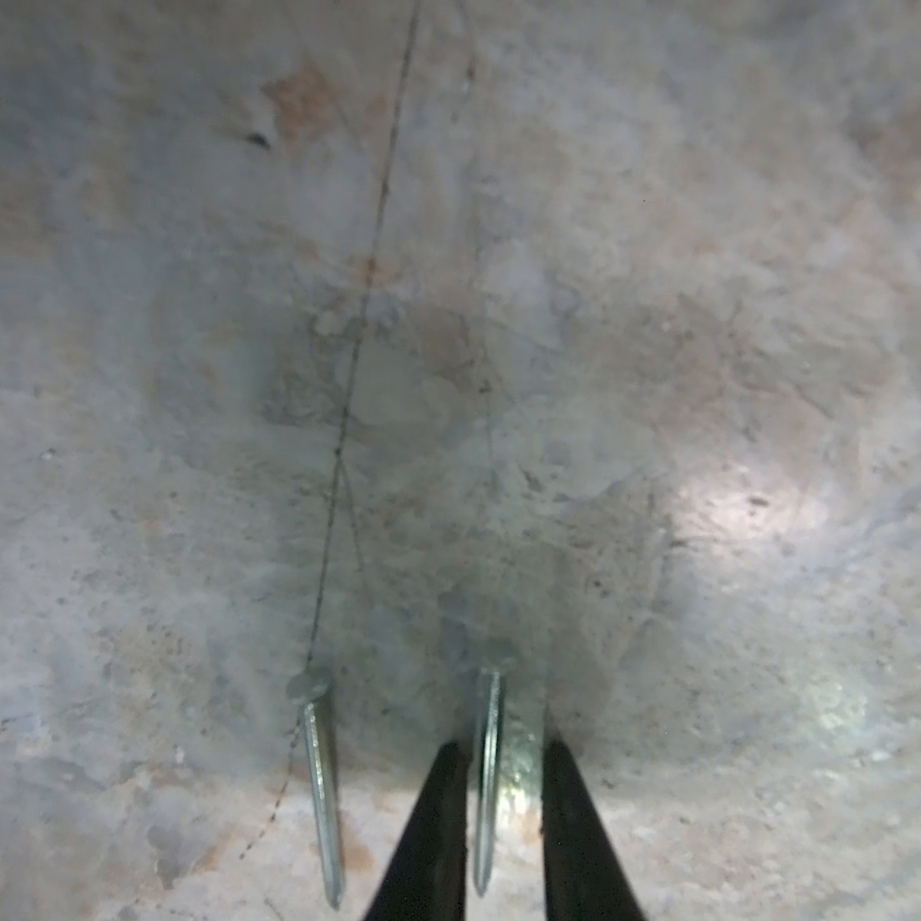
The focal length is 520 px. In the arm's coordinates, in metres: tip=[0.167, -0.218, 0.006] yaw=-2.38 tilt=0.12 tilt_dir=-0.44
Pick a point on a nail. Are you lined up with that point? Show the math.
Nail: pixel (486, 781)
Where the gripper would land: (502, 762)
Offset right in the picture ≈ -0.003 m
Offset up in the picture ≈ -0.004 m
Picture right, in the arm's axes = (cos(yaw), sin(yaw)) = (cos(-2.38), sin(-2.38)) = (-0.724, -0.690)
Picture up, in the arm's axes = (-sin(yaw), cos(yaw)) = (0.690, -0.724)
Move = offset right × picture right + offset up × picture up = -0.003 × (-0.724, -0.690) + (-0.004) × (0.690, -0.724) = (-0.001, 0.005) m
Target = tip + move = (0.167, -0.218) + (-0.001, 0.005) = (0.166, -0.213) m
Length of the move = √((-0.001)² + 0.005²) = 0.005 m
Lined up (within 0.02 m)? 0.005 < 0.02, so yes
